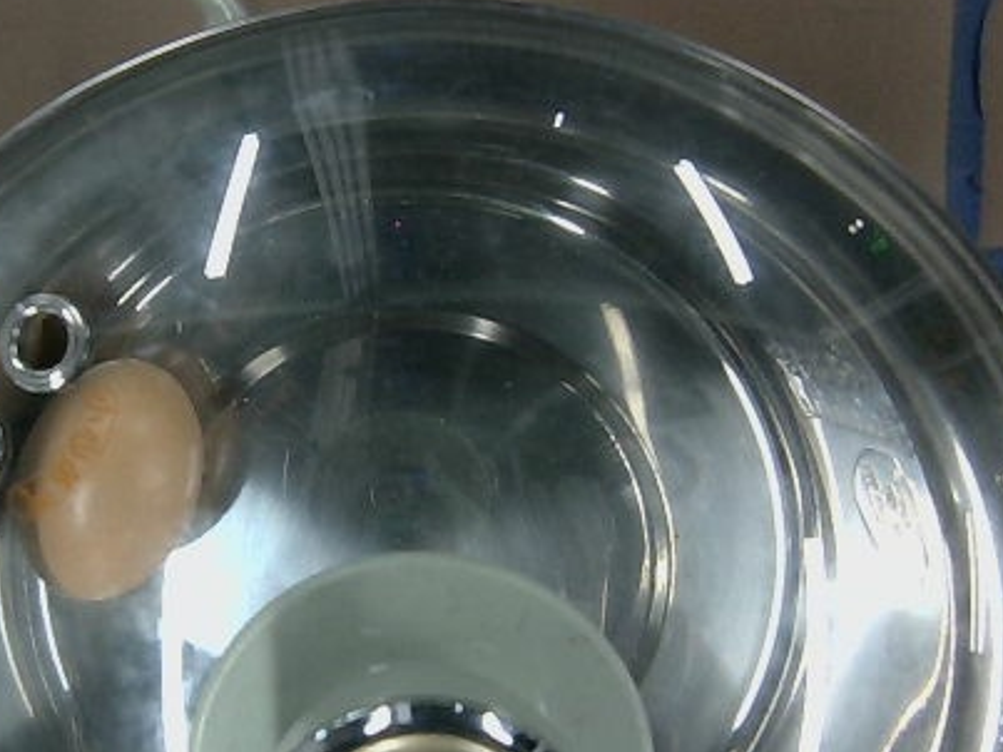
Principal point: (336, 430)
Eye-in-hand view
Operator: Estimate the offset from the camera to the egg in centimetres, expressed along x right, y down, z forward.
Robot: (-5.2, 1.5, 25.8)
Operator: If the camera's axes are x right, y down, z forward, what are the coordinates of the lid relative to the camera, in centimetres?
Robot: (7.7, -2.2, 25.6)
